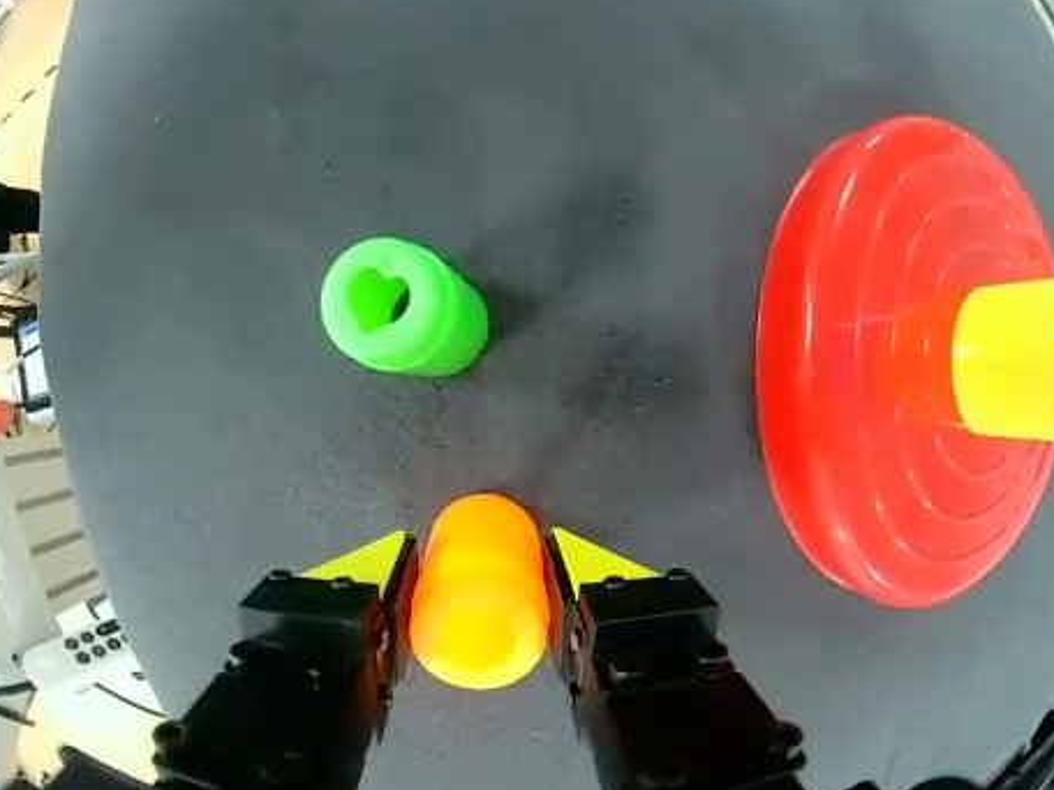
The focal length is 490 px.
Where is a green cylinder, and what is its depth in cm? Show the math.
Location: (435, 306)
Endpoints: (404, 241), (404, 373)
Apparent size = 373 - 241 = 132 px
True size ≈ 2.3 cm
Distance = focal length × true size / apparent size = 490 × 2.3 / 132 = 8.5 cm
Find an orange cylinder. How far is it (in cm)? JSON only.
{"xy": [481, 608], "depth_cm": 8.0}
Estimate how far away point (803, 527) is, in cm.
11.3
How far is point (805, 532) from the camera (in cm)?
11.3
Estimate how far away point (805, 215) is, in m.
0.109
